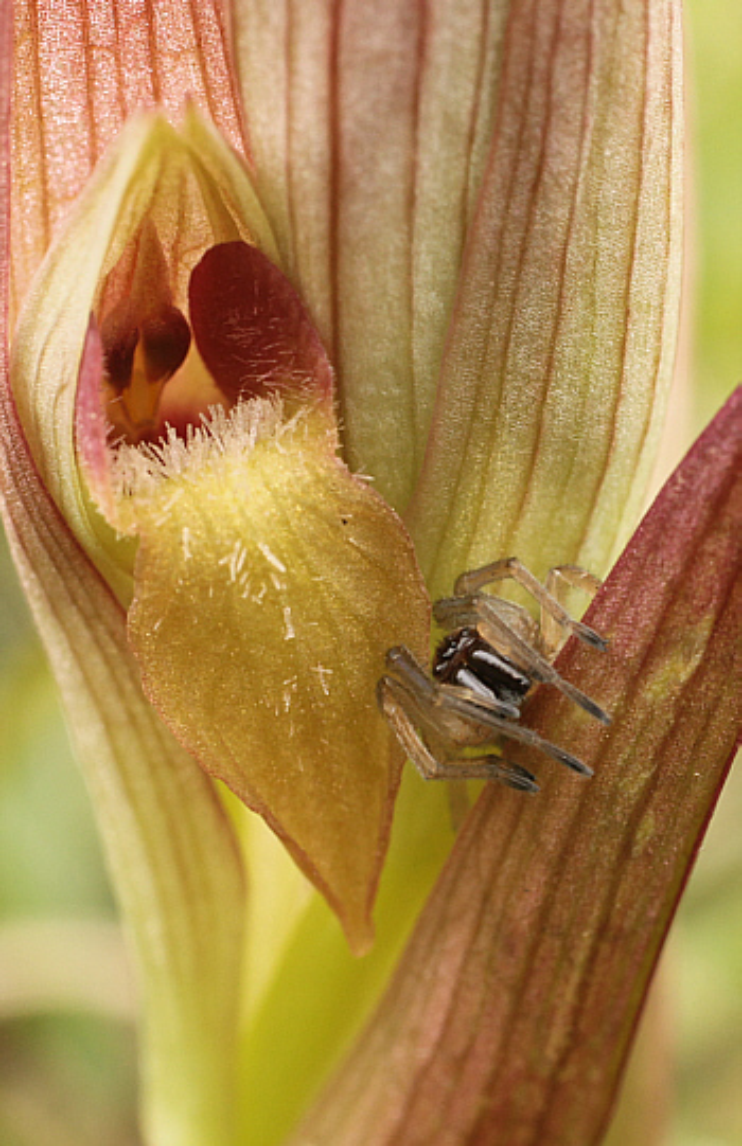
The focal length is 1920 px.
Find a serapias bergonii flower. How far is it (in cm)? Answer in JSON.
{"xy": [221, 494], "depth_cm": 6.0}
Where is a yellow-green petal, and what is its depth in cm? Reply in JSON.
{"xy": [276, 632], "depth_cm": 6.1}
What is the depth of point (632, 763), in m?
0.062
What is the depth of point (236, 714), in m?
0.061
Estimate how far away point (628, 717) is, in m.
0.061
